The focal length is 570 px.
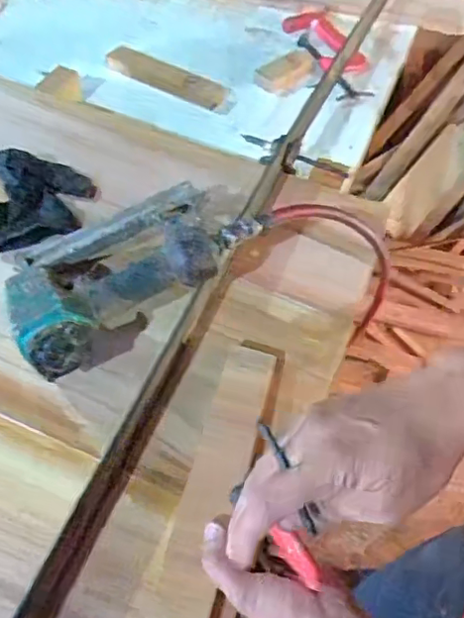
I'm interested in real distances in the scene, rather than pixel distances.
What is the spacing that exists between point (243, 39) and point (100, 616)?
92.1 cm

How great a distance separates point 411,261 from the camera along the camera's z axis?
5.528 feet

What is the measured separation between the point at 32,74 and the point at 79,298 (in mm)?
577

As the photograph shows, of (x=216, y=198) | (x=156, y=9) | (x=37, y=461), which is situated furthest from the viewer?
(x=156, y=9)

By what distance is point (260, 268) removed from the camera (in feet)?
2.081

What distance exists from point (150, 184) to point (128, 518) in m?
0.399

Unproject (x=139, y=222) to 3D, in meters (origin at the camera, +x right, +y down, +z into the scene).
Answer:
(-0.097, -0.090, 0.599)

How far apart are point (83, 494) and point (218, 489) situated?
11.6cm

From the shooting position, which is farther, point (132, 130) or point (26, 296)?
point (132, 130)

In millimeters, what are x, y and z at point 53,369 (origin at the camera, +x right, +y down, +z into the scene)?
(-155, 53, 487)

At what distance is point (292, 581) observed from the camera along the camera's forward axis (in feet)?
1.379

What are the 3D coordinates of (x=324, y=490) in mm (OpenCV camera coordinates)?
(49, 97, 298)

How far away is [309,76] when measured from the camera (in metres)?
0.959

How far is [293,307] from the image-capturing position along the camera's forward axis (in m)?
0.615

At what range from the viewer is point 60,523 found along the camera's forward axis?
459 millimetres

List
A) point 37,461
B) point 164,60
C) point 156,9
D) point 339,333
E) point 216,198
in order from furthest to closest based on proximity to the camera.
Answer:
point 156,9, point 164,60, point 216,198, point 339,333, point 37,461

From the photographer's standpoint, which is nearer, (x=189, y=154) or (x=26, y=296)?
(x=26, y=296)

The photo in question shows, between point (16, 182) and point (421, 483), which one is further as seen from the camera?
point (16, 182)

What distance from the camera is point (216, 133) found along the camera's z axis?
2.826ft

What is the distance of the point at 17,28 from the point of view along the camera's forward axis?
3.202 feet

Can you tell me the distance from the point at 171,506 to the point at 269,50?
79.3cm

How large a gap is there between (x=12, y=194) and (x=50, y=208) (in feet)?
0.155

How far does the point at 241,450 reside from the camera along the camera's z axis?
0.489 metres
